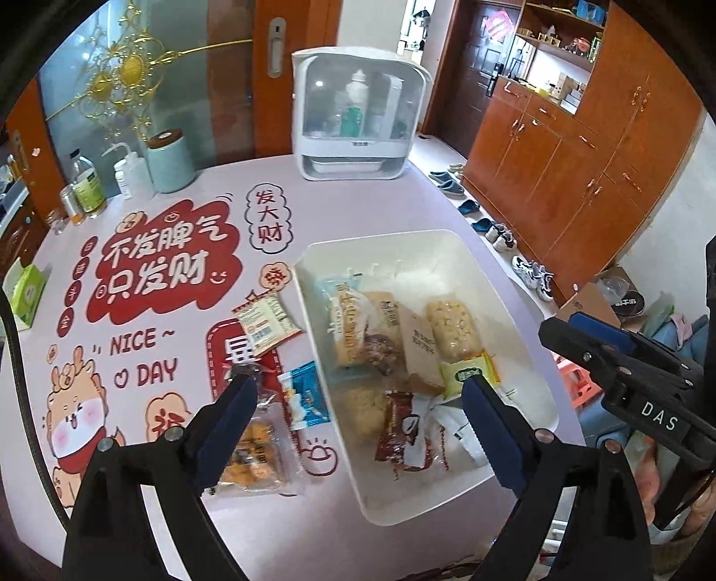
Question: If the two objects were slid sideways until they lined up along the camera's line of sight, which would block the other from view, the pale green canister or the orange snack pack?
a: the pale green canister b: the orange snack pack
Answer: b

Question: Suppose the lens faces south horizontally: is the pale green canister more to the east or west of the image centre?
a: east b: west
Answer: a

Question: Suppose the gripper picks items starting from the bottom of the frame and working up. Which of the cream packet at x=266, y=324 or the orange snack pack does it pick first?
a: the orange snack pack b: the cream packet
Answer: a

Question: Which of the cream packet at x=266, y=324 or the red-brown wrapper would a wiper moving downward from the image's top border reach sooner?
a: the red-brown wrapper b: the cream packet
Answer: b

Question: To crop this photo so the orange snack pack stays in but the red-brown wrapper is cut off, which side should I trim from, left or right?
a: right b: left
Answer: a

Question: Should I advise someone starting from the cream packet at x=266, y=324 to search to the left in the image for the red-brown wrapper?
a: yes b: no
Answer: b

